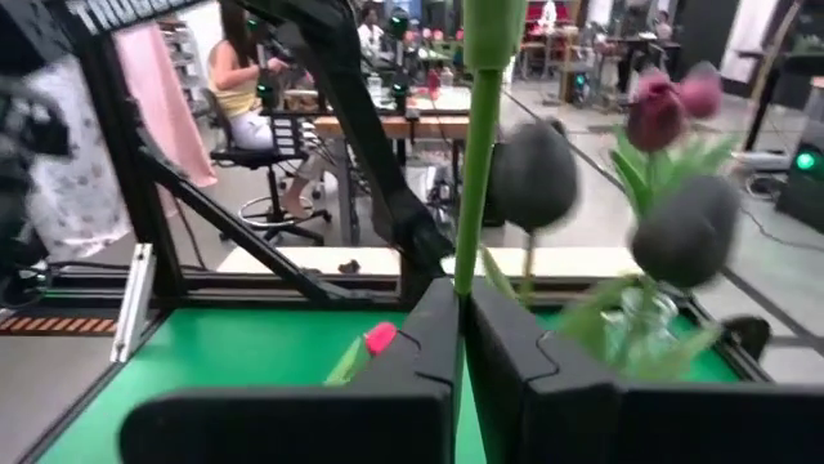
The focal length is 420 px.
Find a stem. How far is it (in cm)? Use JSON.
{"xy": [487, 77], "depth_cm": 8.0}
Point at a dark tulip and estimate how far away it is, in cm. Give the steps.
Pixel: (533, 173)
Endpoints: (516, 129), (549, 223)
Span in pixels = sqrt((549 - 516)^2 + (223 - 129)^2) = 100 px
Physical span ≈ 4.0 cm
Depth = focal length * physical span / span in pixels = 420 * 4.0 / 100 = 16.8 cm
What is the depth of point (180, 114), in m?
3.32
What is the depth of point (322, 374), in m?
0.49
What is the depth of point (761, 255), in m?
2.37
